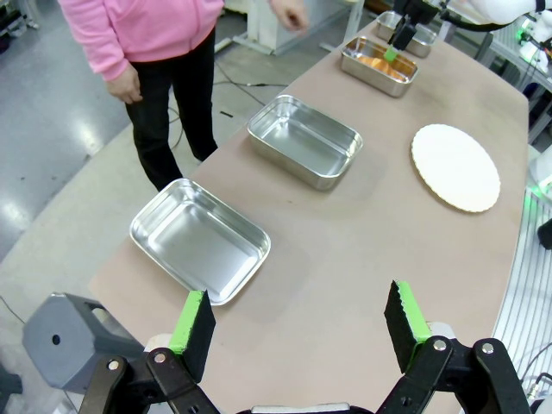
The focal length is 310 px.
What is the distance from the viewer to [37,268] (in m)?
1.280

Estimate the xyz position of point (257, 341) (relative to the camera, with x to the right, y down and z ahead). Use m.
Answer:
(-0.025, 0.179, 0.406)

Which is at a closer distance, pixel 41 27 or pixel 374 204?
pixel 374 204

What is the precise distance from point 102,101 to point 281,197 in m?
1.910

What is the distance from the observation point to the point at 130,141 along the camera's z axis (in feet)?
5.563

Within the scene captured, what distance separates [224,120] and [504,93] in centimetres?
145.0

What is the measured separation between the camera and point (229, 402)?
362 mm

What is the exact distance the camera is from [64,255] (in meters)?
1.334

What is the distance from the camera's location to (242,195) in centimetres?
51.6

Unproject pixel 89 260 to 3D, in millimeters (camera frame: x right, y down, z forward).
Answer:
(-917, 242, 1339)

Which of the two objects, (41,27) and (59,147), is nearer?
(59,147)

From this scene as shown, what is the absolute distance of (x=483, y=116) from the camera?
2.252 ft

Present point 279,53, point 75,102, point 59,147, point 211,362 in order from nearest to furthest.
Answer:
1. point 211,362
2. point 59,147
3. point 75,102
4. point 279,53

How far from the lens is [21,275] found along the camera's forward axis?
4.084 ft

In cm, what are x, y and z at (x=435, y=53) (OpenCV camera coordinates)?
(51.0, -50.5, 81.7)

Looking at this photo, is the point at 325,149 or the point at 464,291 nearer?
the point at 464,291

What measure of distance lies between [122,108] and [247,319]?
1.866 meters

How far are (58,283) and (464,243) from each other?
64.74 inches

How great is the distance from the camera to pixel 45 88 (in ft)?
6.155

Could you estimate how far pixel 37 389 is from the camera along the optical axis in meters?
0.978

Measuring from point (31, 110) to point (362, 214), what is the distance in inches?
97.26

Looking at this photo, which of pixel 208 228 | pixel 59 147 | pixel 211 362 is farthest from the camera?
pixel 59 147

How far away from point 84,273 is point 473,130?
5.394ft
